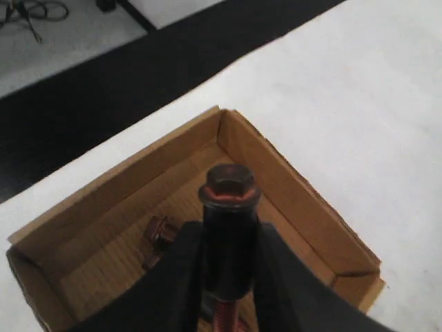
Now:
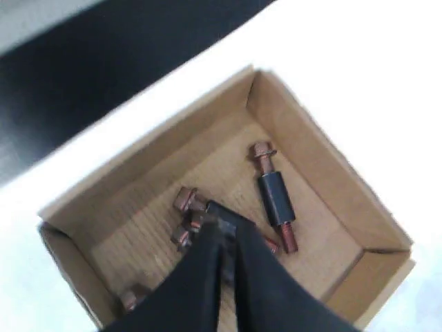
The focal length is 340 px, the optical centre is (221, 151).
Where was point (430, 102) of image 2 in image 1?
[390, 136]
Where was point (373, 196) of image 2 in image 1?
[338, 220]
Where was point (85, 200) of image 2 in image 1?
[56, 228]
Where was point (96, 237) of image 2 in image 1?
[66, 267]
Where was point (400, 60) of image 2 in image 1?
[360, 99]
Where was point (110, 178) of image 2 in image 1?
[82, 205]
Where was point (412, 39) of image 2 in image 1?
[370, 80]
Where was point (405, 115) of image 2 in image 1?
[367, 148]
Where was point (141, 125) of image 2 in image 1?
[117, 157]
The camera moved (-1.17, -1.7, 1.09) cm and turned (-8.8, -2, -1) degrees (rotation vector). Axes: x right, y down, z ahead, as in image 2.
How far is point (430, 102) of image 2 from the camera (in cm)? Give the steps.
Same point in image 1: (390, 136)
Lens distortion: small
Corrected for the turn = (390, 136) rotated by (8.8, 2, 1) degrees = (409, 85)
Parallax in x = 409 - 430 = -21 px
Pixels from centre = 409 - 221 = 188 px
Depth = (focal length · move right - pixels from centre · move ahead) / parallax = (340 · (-1.17) - 188 · 1.09) / (-21) = (-397.8 - 204.92) / (-21) = -602.72 / (-21) = 28.7 cm
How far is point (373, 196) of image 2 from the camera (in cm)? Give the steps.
Same point in image 1: (338, 220)
Lens distortion: small
Corrected for the turn = (338, 220) rotated by (8.8, 2, 1) degrees = (348, 169)
Parallax in y = 169 - 196 = -27 px
Pixels from centre = 169 - 151 = 18 px
Depth = (focal length · move down - pixels from centre · move ahead) / parallax = (340 · (-1.7) - 18 · 1.09) / (-27) = (-578 - 19.62) / (-27) = -597.62 / (-27) = 22.1 cm
